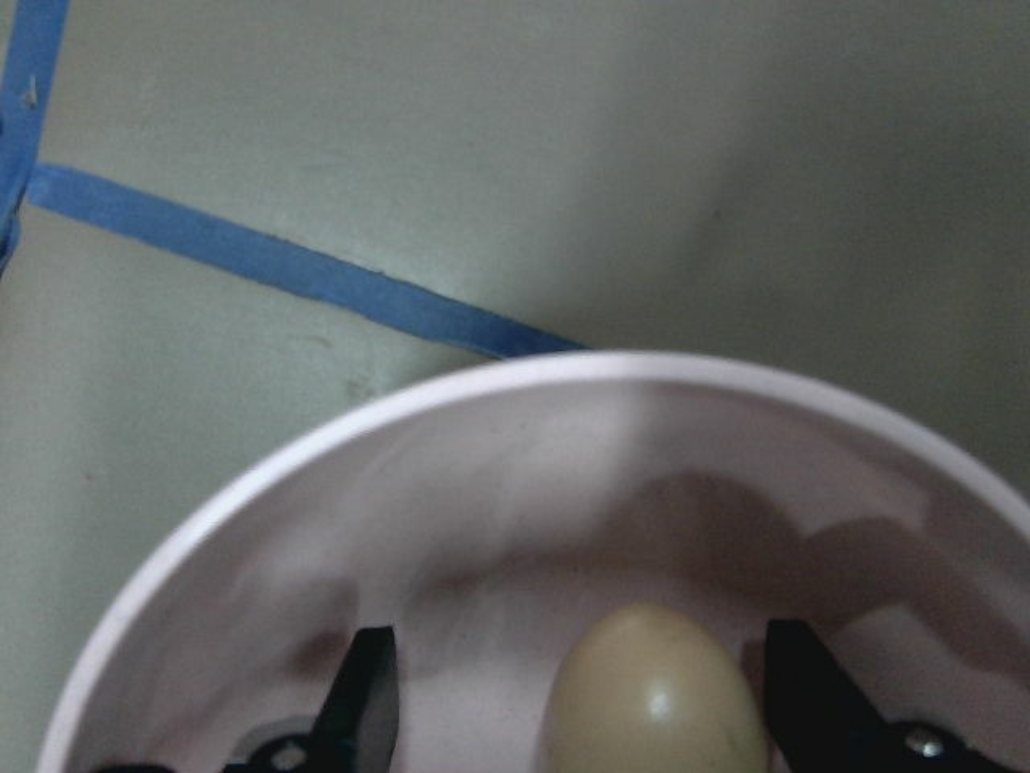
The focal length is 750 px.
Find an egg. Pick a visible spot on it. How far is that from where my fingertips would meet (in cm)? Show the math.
Where the fingertips would meet: at (577, 657), depth ~ 16.0 cm
Egg: at (652, 696), depth ~ 12.9 cm
Forward = object depth - fingertip depth = 12.9 - 16.0 = -3.1 cm
Right of the fingertips ~ 1.1 cm
Down from the fingertips ~ -0.5 cm
Total distance = sqrt(forward**2 + right**2 + down**2) = sqrt((-3.1)**2 + 1.1**2 + (-0.5)**2) = 3.3 cm
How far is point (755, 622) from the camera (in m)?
0.15
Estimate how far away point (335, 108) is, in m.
0.15
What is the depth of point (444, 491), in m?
0.15
